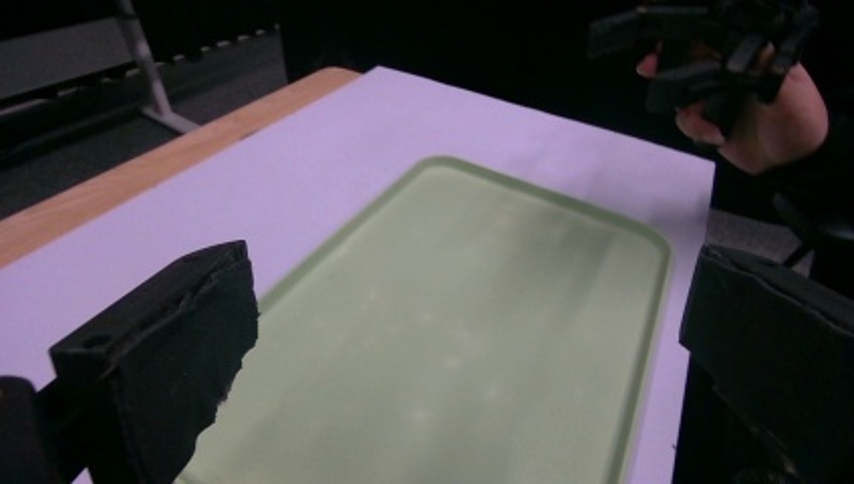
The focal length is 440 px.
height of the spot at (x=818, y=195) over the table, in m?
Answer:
0.07
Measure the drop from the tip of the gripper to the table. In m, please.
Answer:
0.19
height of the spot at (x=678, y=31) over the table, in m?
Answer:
0.18
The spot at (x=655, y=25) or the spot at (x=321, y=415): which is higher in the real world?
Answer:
spot at (x=655, y=25)
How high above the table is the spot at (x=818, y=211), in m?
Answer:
0.06
